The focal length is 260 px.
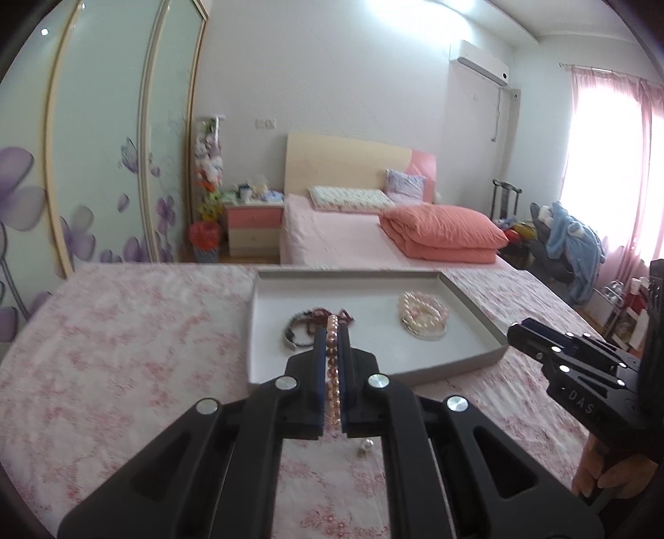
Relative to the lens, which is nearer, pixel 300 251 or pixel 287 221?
pixel 300 251

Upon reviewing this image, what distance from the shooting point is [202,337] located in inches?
11.00

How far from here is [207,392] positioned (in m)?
0.21

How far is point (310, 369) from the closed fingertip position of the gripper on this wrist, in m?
0.04

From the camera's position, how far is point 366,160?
2.16 m

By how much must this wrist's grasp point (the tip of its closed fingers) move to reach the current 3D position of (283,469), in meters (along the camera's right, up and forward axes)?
(-0.039, -0.128, 0.028)

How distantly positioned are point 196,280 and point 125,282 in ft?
0.48

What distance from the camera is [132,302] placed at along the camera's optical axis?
1.002ft

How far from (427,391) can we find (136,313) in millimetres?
399

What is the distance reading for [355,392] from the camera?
0.07 metres

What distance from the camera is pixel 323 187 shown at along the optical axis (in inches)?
83.03

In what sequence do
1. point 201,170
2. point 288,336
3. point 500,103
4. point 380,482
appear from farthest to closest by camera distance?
1. point 500,103
2. point 201,170
3. point 288,336
4. point 380,482

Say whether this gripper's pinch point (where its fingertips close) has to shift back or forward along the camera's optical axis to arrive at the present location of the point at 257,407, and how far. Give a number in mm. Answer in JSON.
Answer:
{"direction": "back", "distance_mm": 67}

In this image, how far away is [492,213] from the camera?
7.546ft

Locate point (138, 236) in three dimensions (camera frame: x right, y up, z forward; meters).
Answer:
(-1.118, 0.200, 1.161)

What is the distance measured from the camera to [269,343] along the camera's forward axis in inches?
11.32

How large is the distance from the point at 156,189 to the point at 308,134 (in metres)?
1.31

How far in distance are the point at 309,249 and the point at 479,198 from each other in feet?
8.29

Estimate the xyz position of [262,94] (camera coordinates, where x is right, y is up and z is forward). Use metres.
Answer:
(-0.582, 1.501, 1.743)

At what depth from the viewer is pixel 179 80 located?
1.25 metres

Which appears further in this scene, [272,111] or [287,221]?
[272,111]

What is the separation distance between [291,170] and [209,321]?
199.0cm

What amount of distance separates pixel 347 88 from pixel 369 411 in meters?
2.45

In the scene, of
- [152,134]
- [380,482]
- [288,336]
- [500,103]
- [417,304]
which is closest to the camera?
[380,482]

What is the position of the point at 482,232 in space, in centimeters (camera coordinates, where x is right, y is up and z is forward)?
(87.8, 22.2, 128.5)

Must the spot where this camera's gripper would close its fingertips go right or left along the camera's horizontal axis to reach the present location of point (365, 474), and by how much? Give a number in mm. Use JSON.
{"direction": "right", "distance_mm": 29}

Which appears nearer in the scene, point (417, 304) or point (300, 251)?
point (417, 304)
